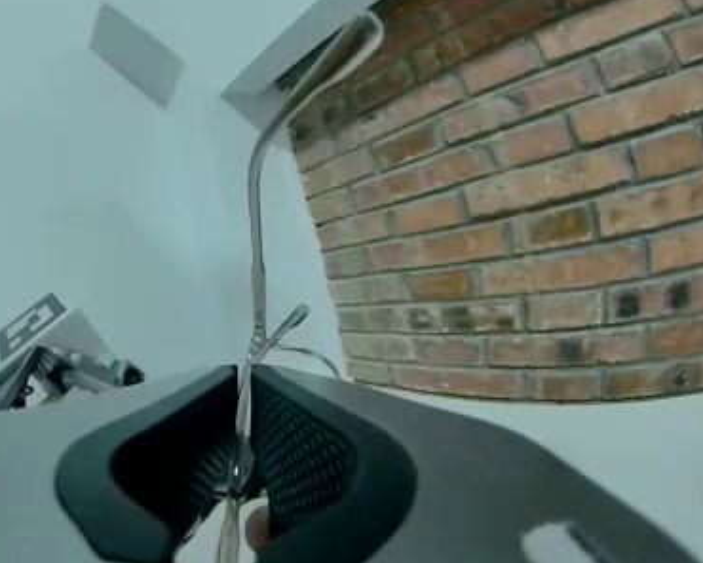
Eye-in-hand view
> Who's farther from the camera here, pixel (392, 61) or pixel (354, 141)?
Pixel (354, 141).
> I'd like the distance from the camera to pixel (12, 130). (Unit: cm)
22.7cm.
> Along the viewing direction, how far away is pixel (211, 187) in cm?
46.9cm.
> Give me the range from the camera to pixel (143, 61). (Unit: cm)
36.9cm.
> From where this photo was taken, how far away is pixel (166, 29) in cm?
35.3cm.
> What's the range from the camera to pixel (479, 272) in cm?
47.1cm.
> Measure the straight-line distance from pixel (354, 141) to pixel (392, 61). (Unit: cm)
16.1cm.
